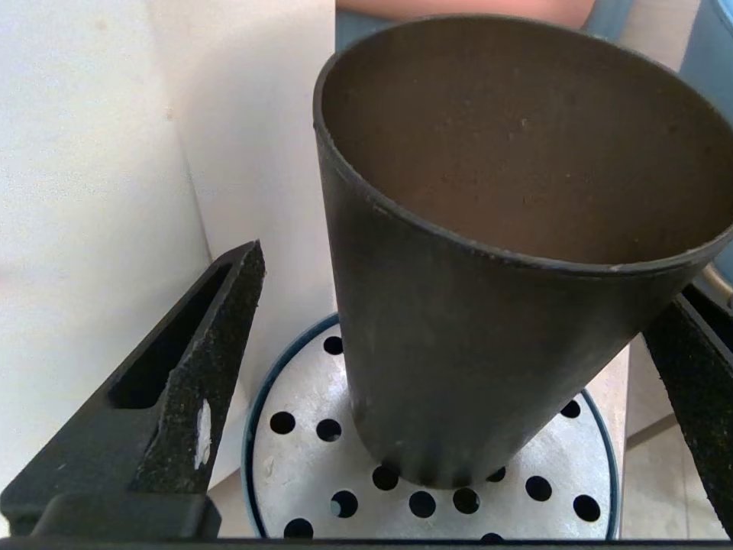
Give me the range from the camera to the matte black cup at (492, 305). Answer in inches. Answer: Around 2.7 inches.
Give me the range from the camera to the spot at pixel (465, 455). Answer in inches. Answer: It's 4.9 inches away.
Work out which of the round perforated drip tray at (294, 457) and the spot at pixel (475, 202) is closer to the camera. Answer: Closer: the spot at pixel (475, 202)
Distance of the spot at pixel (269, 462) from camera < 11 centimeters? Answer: no
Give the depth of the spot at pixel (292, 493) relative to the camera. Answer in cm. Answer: Roughly 15.1 centimeters.
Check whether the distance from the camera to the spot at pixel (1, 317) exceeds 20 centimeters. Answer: no
